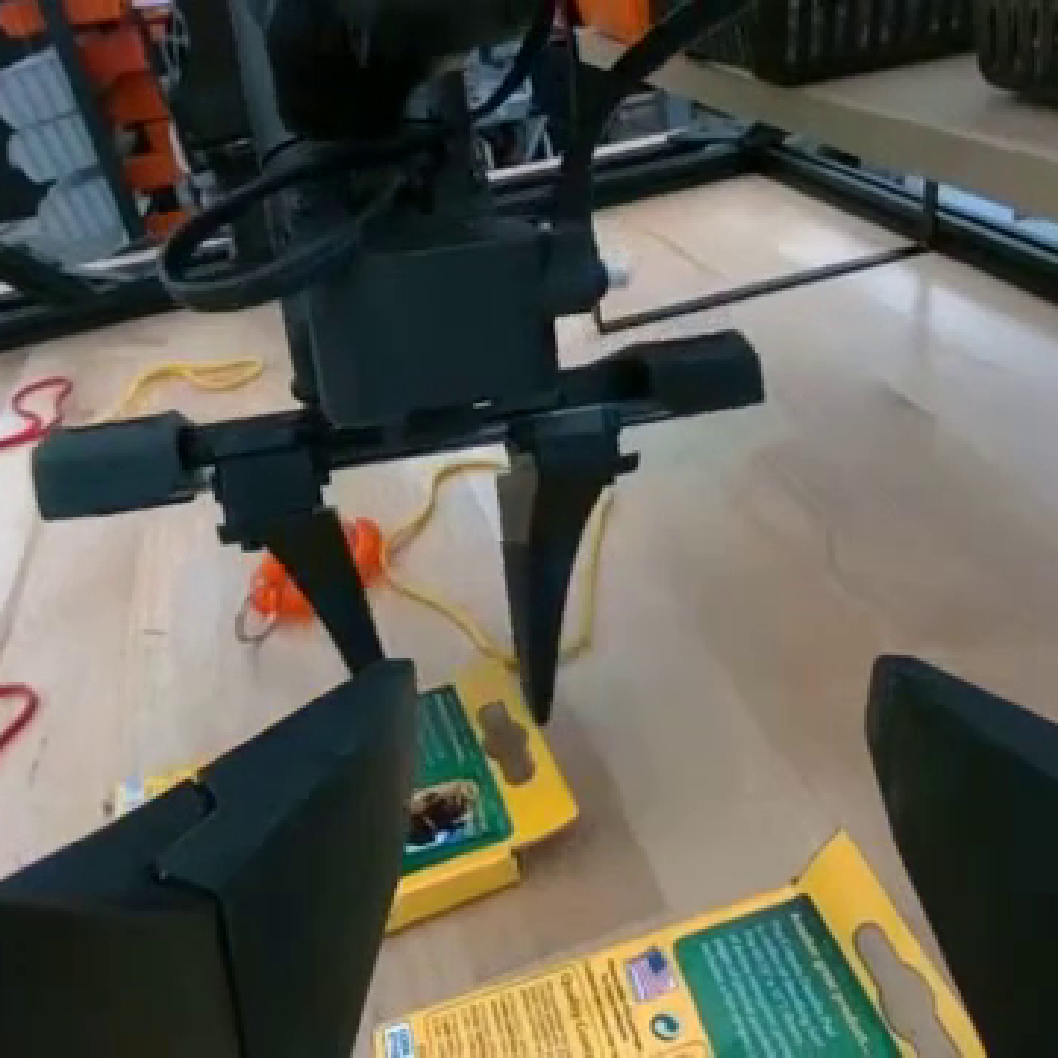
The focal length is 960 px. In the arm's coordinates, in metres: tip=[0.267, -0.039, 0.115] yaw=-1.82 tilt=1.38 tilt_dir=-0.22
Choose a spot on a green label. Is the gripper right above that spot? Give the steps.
Green label: pixel (783, 1000)
Where the gripper would land: below the picture
Error right in the picture ≈ 0.019 m
Error up in the picture ≈ 0.035 m
Picture right, in the arm's axes = (cos(yaw), sin(yaw)) = (cos(-1.82), sin(-1.82)) = (-0.247, -0.969)
Picture up, in the arm's axes = (-sin(yaw), cos(yaw)) = (0.969, -0.247)
Move = error right × picture right + error up × picture up = 0.019 × (-0.247, -0.969) + 0.035 × (0.969, -0.247) = (0.029, -0.027) m
Target = tip + move = (0.267, -0.039) + (0.029, -0.027) = (0.296, -0.066) m
Length of the move = √(0.029² + (-0.027)²) = 0.040 m
Lined up (within 0.02 m)? 0.040 ≥ 0.02, so no
